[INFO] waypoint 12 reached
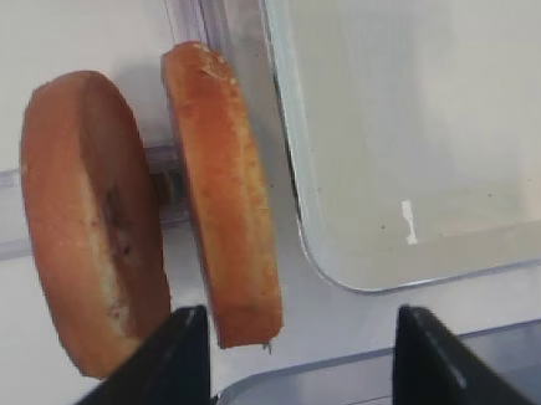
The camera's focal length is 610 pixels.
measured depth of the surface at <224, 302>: 16.0 centimetres
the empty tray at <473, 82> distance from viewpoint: 24.8 centimetres
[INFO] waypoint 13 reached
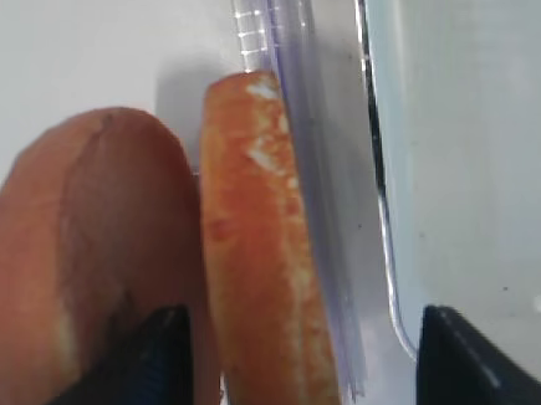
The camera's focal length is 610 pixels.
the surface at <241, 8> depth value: 17.3 centimetres
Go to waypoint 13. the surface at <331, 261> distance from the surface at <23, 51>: 11.4 centimetres
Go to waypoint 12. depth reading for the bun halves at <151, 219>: 22.0 centimetres
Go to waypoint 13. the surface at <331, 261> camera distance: 19.6 centimetres
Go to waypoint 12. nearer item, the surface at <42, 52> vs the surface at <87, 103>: the surface at <87, 103>
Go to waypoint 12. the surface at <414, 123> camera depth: 25.0 centimetres
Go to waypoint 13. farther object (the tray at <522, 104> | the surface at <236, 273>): the tray at <522, 104>
